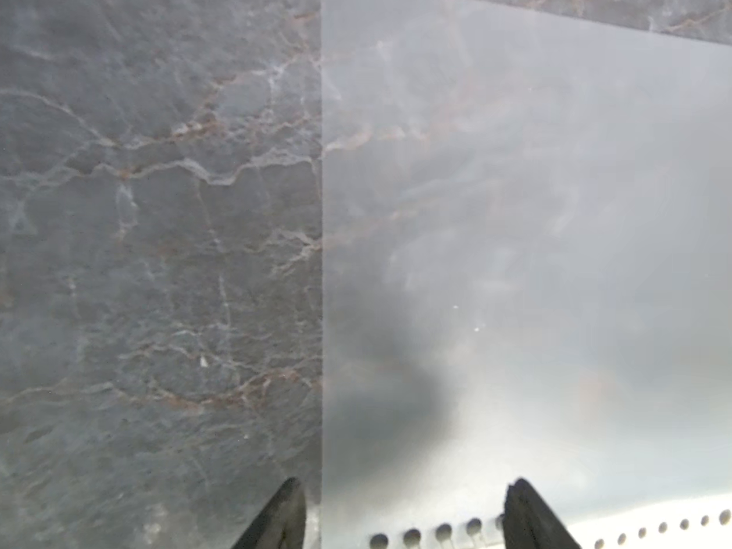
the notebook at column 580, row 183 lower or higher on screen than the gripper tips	higher
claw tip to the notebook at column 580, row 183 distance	3.9 inches
